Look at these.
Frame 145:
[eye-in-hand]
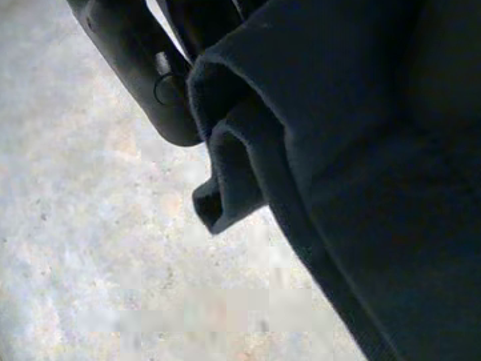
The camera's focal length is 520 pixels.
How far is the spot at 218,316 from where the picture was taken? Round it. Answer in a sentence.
I'd estimate 0.60 meters.
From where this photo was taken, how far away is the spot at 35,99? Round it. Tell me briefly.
0.84 meters from the camera.
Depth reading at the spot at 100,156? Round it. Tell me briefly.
Approximately 0.75 meters.
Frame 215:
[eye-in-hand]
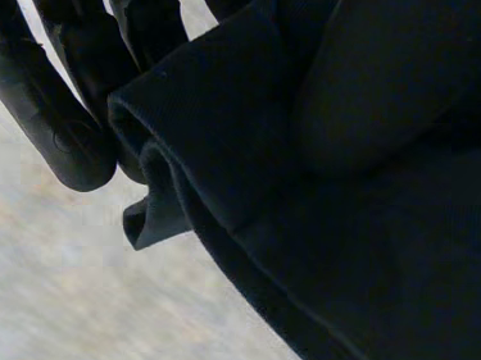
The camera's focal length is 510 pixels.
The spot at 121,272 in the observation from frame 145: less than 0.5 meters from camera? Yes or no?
No
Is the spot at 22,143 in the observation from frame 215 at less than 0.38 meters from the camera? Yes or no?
No
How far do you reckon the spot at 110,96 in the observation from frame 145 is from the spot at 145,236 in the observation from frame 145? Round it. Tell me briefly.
0.24 meters
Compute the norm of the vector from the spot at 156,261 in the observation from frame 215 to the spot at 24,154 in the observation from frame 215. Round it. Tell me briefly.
0.17 meters
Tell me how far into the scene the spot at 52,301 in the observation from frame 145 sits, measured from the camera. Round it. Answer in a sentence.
That's 0.68 meters.
